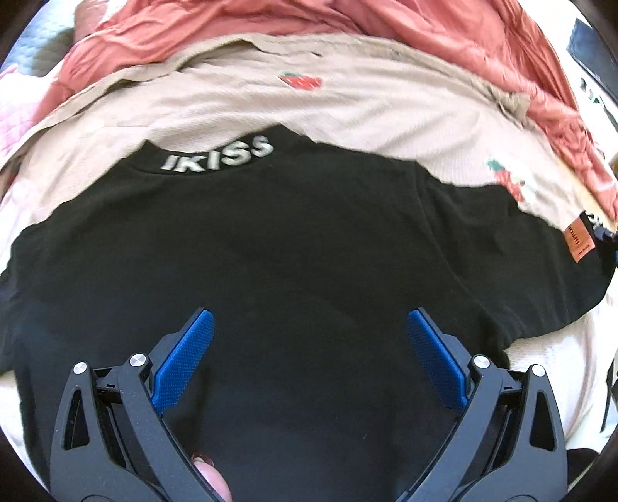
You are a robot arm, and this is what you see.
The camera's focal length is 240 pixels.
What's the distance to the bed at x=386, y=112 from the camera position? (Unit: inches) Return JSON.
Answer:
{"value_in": 9.3}
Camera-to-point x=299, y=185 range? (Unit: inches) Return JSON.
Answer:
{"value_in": 6.5}
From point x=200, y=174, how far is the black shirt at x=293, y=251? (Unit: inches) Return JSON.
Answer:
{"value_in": 3.8}
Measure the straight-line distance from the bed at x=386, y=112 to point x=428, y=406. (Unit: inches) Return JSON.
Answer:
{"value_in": 11.2}
